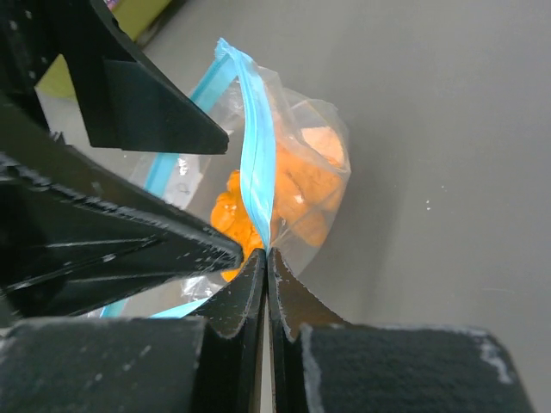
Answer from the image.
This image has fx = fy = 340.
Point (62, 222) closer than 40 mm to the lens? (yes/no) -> No.
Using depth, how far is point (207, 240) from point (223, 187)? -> About 190 mm apart.
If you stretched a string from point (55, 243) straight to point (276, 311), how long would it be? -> It's about 75 mm.
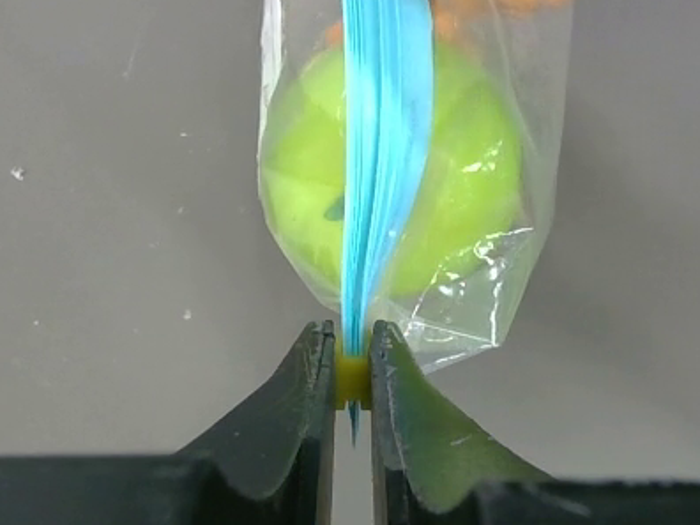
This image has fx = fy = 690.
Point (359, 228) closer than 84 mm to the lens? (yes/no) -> No.
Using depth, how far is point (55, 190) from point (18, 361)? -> About 75 mm apart.
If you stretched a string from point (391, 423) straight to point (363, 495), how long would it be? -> It's about 176 mm.
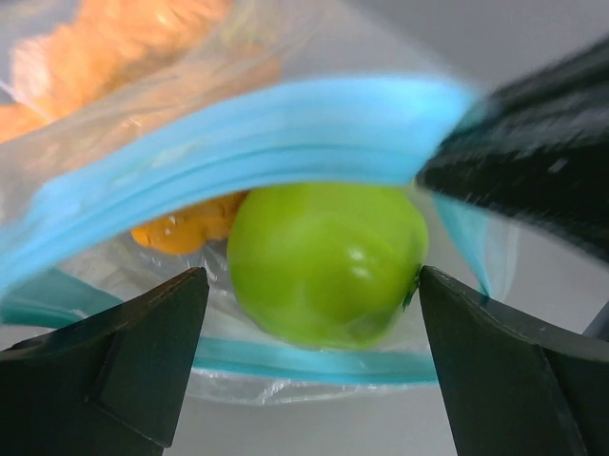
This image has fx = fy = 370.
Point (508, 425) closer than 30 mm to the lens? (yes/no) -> No.
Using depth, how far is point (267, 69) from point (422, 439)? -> About 229 mm apart.
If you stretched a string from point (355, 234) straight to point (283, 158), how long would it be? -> It's about 33 mm.
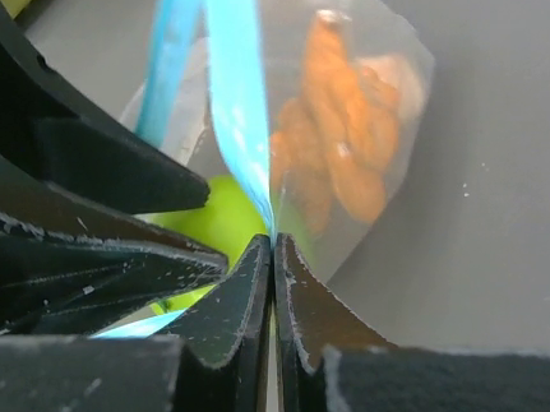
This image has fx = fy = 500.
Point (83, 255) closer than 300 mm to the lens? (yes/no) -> Yes.
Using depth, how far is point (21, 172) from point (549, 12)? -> About 283 mm apart.
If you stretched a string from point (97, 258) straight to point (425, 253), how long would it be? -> It's about 176 mm.
